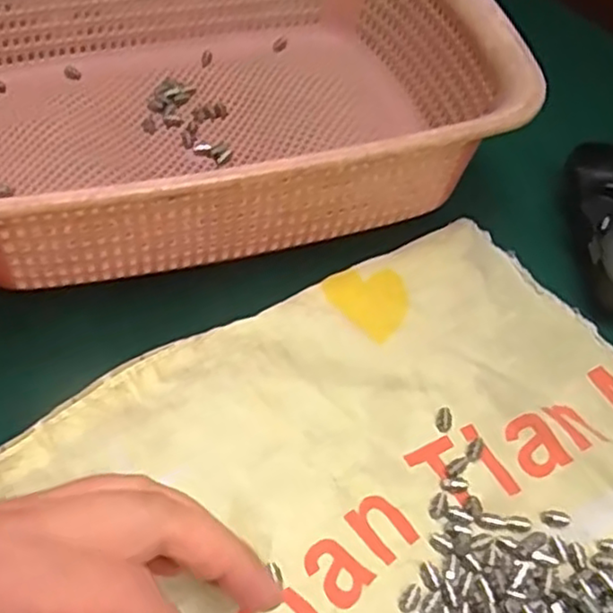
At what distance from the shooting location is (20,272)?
29.3cm

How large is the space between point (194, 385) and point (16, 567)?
13.1 centimetres

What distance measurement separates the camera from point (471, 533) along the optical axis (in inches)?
10.43

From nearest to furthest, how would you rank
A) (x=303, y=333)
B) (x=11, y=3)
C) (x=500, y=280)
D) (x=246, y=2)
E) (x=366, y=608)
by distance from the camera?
(x=366, y=608) → (x=303, y=333) → (x=500, y=280) → (x=11, y=3) → (x=246, y=2)

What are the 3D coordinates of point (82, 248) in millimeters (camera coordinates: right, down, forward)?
(-93, -24, 288)

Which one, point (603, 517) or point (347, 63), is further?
point (347, 63)

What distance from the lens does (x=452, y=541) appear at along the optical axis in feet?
0.857

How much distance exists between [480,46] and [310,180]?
0.409 feet

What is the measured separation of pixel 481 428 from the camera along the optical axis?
0.299m

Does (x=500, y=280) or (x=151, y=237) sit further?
(x=500, y=280)

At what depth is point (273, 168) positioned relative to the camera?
0.901ft

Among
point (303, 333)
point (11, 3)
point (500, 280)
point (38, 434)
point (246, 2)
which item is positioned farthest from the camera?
point (246, 2)

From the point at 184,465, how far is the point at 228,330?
0.201ft

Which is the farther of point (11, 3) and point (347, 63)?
point (347, 63)

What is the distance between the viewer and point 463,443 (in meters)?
0.294

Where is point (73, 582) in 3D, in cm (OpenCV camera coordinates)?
(-6.0, 7.1, 17.0)

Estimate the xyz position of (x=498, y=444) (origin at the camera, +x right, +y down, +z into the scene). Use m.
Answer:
(0.081, 0.059, 0.295)

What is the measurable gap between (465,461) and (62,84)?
0.313 meters

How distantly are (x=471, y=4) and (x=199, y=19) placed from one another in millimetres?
162

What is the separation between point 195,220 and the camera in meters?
0.296

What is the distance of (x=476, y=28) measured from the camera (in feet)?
1.189

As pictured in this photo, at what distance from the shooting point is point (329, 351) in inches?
11.92

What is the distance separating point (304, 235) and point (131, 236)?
8.4 cm
